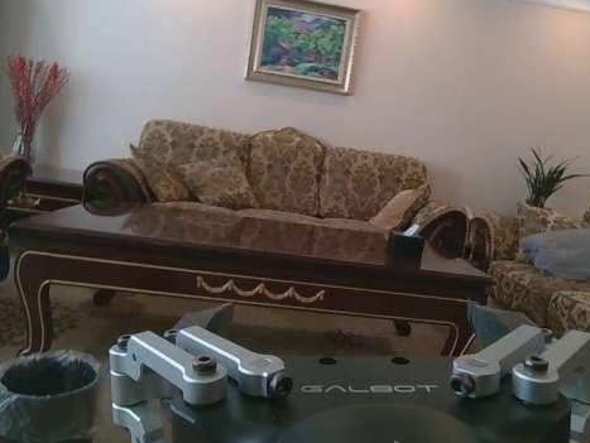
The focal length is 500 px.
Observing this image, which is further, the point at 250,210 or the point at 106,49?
the point at 106,49

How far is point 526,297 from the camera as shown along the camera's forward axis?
2.154 metres

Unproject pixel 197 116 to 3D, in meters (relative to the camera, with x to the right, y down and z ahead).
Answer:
(-0.719, -0.784, 3.705)

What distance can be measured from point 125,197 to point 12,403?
1.872 metres

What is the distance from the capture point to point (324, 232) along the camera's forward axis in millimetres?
2314

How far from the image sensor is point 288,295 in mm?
1789

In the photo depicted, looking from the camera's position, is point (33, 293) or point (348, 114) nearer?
point (33, 293)

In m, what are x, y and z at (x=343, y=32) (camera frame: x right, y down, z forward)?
(0.361, -1.425, 3.634)

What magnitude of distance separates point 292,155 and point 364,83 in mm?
833

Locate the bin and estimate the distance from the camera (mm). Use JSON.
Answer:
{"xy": [41, 425], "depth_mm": 1126}

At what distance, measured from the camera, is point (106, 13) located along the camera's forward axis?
3.572 metres

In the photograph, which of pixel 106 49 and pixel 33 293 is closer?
pixel 33 293

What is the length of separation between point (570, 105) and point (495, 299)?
2257mm

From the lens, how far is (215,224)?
7.113 feet

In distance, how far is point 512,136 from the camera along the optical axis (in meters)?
3.801

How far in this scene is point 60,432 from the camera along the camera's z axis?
1.151 m

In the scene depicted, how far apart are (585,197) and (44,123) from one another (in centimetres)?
416.6

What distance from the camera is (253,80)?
367.2cm
